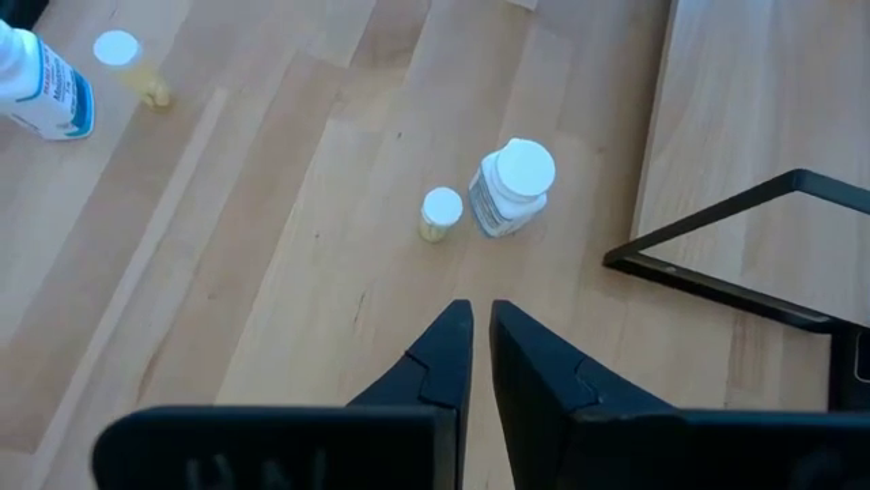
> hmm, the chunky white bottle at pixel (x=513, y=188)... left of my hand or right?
Right
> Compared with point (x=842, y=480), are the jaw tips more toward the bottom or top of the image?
Top
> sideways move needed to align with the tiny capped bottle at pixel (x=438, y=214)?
1.1cm to the left
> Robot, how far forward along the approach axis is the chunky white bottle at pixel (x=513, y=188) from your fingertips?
About 18.2cm
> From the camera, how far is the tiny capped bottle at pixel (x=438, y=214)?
About 29.4cm
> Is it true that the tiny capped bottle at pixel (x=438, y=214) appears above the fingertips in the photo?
Yes
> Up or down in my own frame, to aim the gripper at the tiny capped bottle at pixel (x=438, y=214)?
Down
